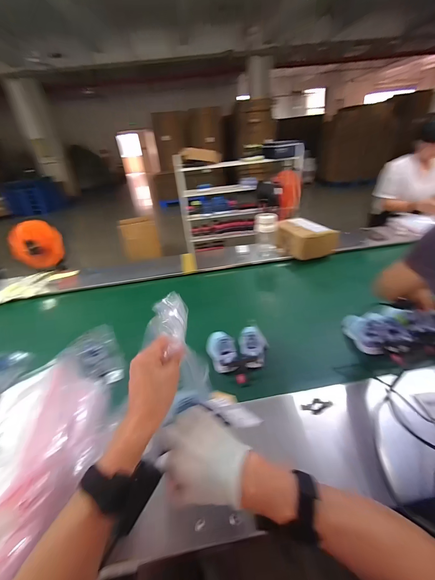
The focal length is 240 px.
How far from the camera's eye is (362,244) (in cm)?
129.9

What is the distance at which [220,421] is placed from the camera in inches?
13.96

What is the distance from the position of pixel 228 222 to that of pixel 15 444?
7.439 feet

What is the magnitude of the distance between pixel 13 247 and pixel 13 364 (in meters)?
0.862

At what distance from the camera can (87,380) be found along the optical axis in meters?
0.486

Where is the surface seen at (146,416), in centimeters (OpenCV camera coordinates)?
(-8.6, 15.2, 29.3)

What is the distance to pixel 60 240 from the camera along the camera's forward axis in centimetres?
147.3

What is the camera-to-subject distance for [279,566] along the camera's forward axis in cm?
44.2

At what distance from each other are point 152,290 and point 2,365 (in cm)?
64.9

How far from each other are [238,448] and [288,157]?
2328 millimetres

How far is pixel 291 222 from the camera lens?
129.7 cm

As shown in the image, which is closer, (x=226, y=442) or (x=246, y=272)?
(x=226, y=442)

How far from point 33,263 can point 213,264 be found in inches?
52.02

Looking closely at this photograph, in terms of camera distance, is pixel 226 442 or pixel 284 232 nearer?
pixel 226 442

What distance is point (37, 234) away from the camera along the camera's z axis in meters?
1.366

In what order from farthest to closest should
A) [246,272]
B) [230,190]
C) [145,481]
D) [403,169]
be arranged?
[230,190], [403,169], [246,272], [145,481]

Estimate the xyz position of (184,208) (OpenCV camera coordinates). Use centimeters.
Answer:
(-32.4, -81.1, 237.4)

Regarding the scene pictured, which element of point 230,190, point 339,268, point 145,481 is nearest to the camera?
point 145,481

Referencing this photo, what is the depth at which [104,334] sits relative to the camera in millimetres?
828

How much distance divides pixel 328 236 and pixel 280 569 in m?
1.080

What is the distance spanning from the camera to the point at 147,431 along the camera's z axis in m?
0.288

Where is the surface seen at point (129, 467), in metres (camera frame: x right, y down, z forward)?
(-0.098, 0.196, 0.268)

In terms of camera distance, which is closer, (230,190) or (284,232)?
(284,232)
